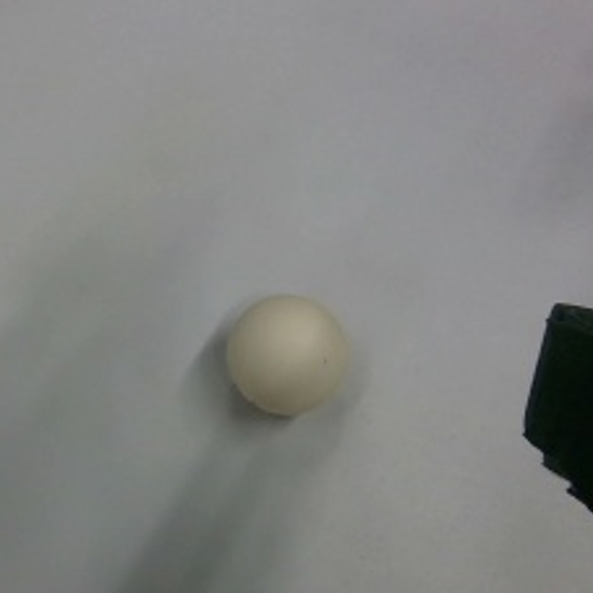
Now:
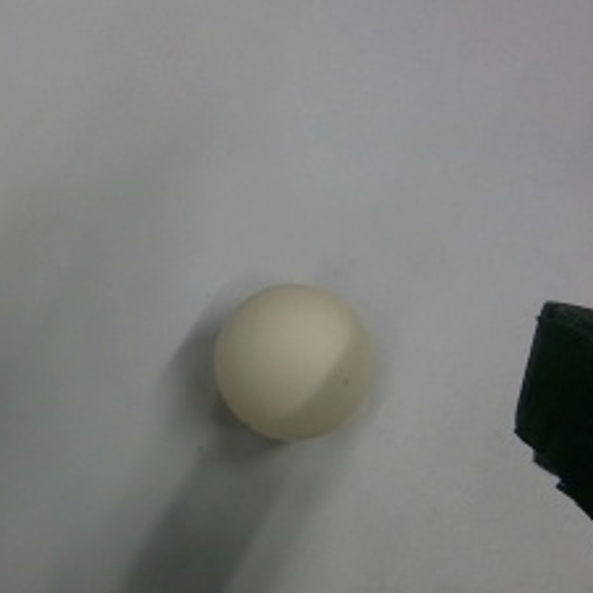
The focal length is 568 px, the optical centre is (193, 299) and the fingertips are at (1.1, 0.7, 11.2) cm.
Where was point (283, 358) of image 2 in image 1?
[275, 346]
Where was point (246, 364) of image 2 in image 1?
[248, 354]
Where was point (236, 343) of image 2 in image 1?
[240, 341]
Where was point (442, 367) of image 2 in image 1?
[417, 364]
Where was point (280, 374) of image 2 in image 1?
[274, 358]
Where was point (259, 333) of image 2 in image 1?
[257, 330]
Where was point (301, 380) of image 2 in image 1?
[290, 362]
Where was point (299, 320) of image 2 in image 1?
[287, 318]
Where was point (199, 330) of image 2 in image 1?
[214, 339]
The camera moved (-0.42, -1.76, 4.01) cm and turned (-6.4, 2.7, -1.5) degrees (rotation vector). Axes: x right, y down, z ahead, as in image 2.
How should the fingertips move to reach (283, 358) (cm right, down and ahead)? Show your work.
Match in image 1: (275, 346)
Lens distortion: small
With the camera's turn undone = (275, 346) rotated by (6.4, -2.7, 1.5) degrees = (247, 284)
Parallax in y = 284 - 358 = -74 px
Pixels from centre = 284 - 299 = -15 px
Depth = (focal length * move down - pixels from centre * move ahead) / parallax = (568 * (-1.76) - (-15) * 4.01) / (-74) = (-999.68 - (-60.15)) / (-74) = -939.53 / (-74) = 12.7 cm
Right of the camera = (x - centre x) * depth / focal length = (283 - 193) * 12.7 / 568 = 2.0 cm
Down from the camera = (y - centre y) * depth / focal length = (358 - 299) * 12.7 / 568 = 1.3 cm
Offset = (right, down, depth) - fingertips = (2.0, 1.3, 12.7) - (1.1, 0.7, 11.2) = (0.9, 0.6, 1.5) cm
Between the fingers? maybe
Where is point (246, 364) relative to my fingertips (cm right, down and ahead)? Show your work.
Match in image 1: (248, 354)
Lens distortion: small
With the camera's turn undone = (248, 354) rotated by (6.4, -2.7, 1.5) degrees = (220, 291)
Parallax in y = 291 - 364 = -73 px
Pixels from centre = 291 - 299 = -8 px
Depth = (focal length * move down - pixels from centre * move ahead) / parallax = (568 * (-1.76) - (-8) * 4.01) / (-73) = (-999.68 - (-32.08)) / (-73) = -967.6 / (-73) = 13.3 cm
Right of the camera = (x - centre x) * depth / focal length = (246 - 193) * 13.3 / 568 = 1.2 cm
Down from the camera = (y - centre y) * depth / focal length = (364 - 299) * 13.3 / 568 = 1.5 cm
Offset = (right, down, depth) - fingertips = (1.2, 1.5, 13.3) - (1.1, 0.7, 11.2) = (0.1, 0.8, 2.1) cm
Between the fingers? no
